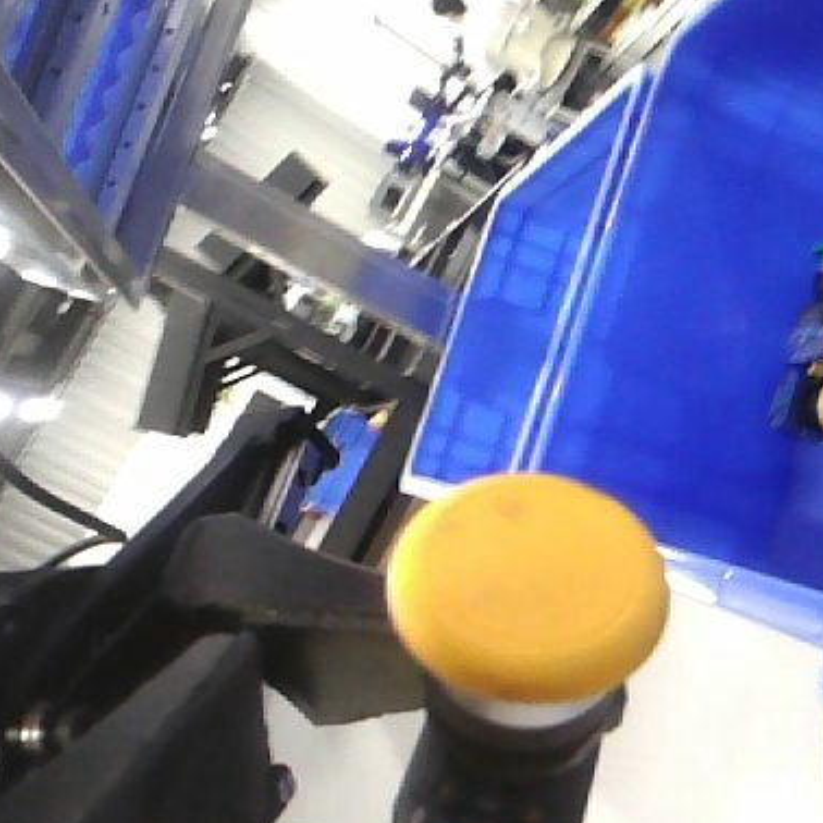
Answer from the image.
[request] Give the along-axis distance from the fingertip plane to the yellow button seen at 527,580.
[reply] 2.7cm
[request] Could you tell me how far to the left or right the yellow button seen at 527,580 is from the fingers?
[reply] Left 0.3cm
